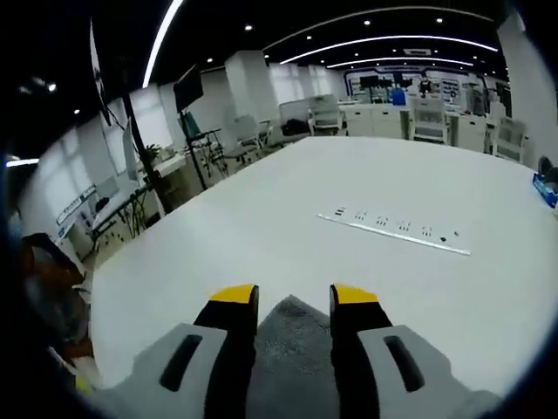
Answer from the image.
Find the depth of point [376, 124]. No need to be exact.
Looks like 213cm.

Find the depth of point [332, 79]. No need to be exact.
Looks like 556cm.

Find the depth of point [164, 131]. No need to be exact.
Looks like 346cm.

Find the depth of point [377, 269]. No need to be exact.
Looks like 22cm.

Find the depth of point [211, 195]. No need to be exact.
Looks like 58cm.

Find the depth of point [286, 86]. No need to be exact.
Looks like 494cm.

